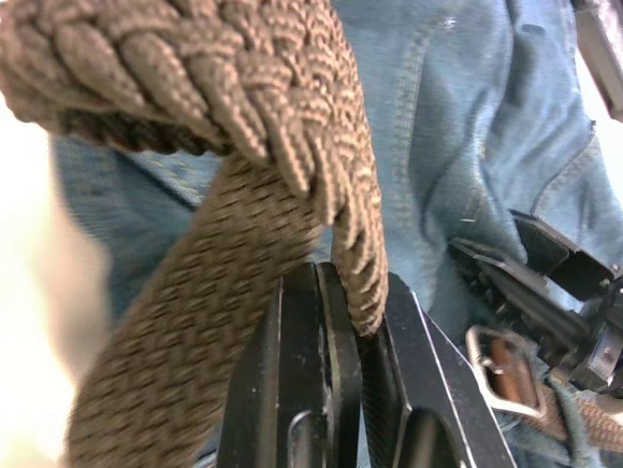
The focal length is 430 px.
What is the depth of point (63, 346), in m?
0.120
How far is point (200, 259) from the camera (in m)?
0.093
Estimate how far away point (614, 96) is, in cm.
45.2
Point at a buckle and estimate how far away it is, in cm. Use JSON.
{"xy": [498, 354], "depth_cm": 21.4}
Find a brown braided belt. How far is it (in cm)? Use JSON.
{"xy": [250, 81], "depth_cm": 5.5}
